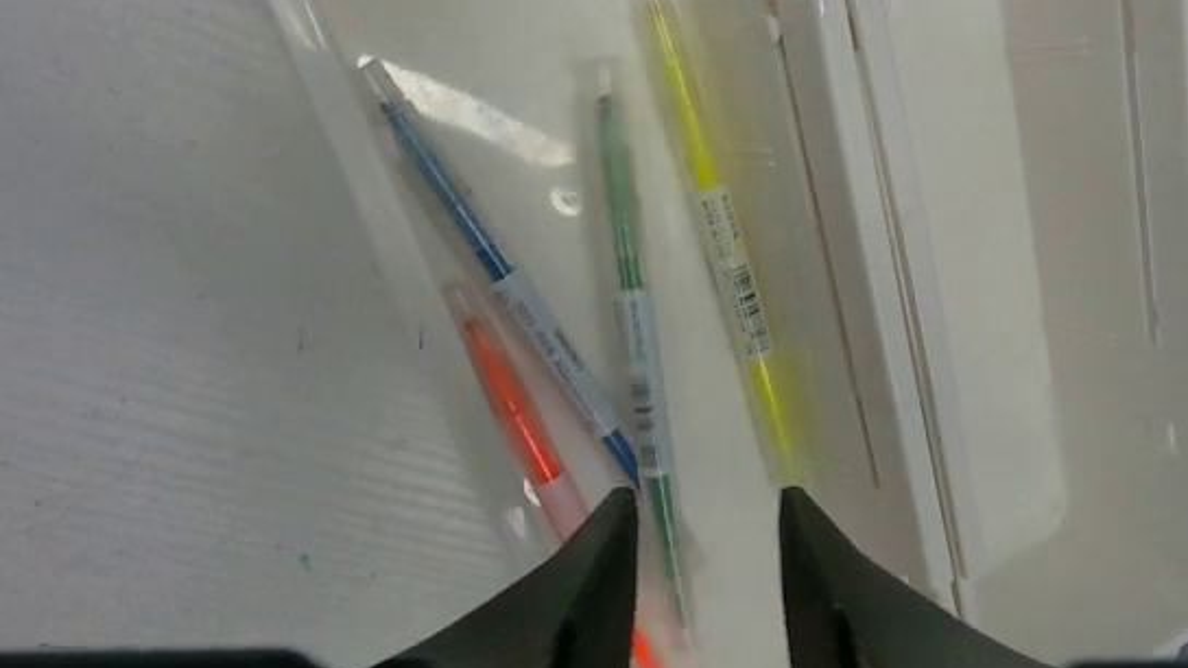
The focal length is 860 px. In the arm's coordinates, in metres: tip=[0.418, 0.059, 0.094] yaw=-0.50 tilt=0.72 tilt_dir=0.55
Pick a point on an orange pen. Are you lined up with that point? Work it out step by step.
Orange pen: at (560, 498)
Going straight down, the gripper lands at: (591, 379)
Gap right in the image ≈ -0.008 m
Gap up in the image ≈ -0.034 m
Image right, in the arm's axes = (cos(yaw), sin(yaw)) = (cos(-0.50), sin(-0.50)) = (0.878, -0.479)
Image up, in the arm's axes = (-sin(yaw), cos(yaw)) = (0.479, 0.878)
Move = gap right × image right + gap up × image up = -0.008 × (0.878, -0.479) + (-0.034) × (0.479, 0.878) = (-0.023, -0.026) m
Target = tip + move = (0.418, 0.059) + (-0.023, -0.026) = (0.395, 0.033) m
Distance to move = √((-0.023)² + (-0.026)²) = 0.035 m
Lined up (within 0.02 m)? 0.035 ≥ 0.02, so no
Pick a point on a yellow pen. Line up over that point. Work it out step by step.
Yellow pen: at (715, 212)
Going straight down, the gripper lands at: (591, 379)
Gap right in the image ≈ 0.033 m
Gap up in the image ≈ 0.040 m
Image right, in the arm's axes = (cos(yaw), sin(yaw)) = (cos(-0.50), sin(-0.50)) = (0.878, -0.479)
Image up, in the arm's axes = (-sin(yaw), cos(yaw)) = (0.479, 0.878)
Move = gap right × image right + gap up × image up = 0.033 × (0.878, -0.479) + 0.040 × (0.479, 0.878) = (0.048, 0.019) m
Target = tip + move = (0.418, 0.059) + (0.048, 0.019) = (0.466, 0.078) m
Distance to move = √(0.048² + 0.019²) = 0.052 m
Lined up to begin with (within 0.02 m)? 0.052 ≥ 0.02, so no
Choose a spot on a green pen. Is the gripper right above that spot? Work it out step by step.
Green pen: at (634, 300)
Going straight down, the gripper lands at: (591, 379)
Gap right in the image ≈ 0.014 m
Gap up in the image ≈ 0.018 m
Image right, in the arm's axes = (cos(yaw), sin(yaw)) = (cos(-0.50), sin(-0.50)) = (0.878, -0.479)
Image up, in the arm's axes = (-sin(yaw), cos(yaw)) = (0.479, 0.878)
Move = gap right × image right + gap up × image up = 0.014 × (0.878, -0.479) + 0.018 × (0.479, 0.878) = (0.021, 0.009) m
Target = tip + move = (0.418, 0.059) + (0.021, 0.009) = (0.439, 0.068) m
Distance to move = √(0.021² + 0.009²) = 0.023 m
Lined up (within 0.02 m)? 0.023 ≥ 0.02, so no
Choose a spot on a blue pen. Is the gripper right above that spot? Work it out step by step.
Blue pen: at (512, 289)
Going straight down, the gripper lands at: (591, 379)
Gap right in the image ≈ -0.019 m
Gap up in the image ≈ 0.024 m
Image right, in the arm's axes = (cos(yaw), sin(yaw)) = (cos(-0.50), sin(-0.50)) = (0.878, -0.479)
Image up, in the arm's axes = (-sin(yaw), cos(yaw)) = (0.479, 0.878)
Move = gap right × image right + gap up × image up = -0.019 × (0.878, -0.479) + 0.024 × (0.479, 0.878) = (-0.005, 0.030) m
Target = tip + move = (0.418, 0.059) + (-0.005, 0.030) = (0.413, 0.089) m
Distance to move = √((-0.005)² + 0.030²) = 0.030 m
Lined up (within 0.02 m)? 0.030 ≥ 0.02, so no
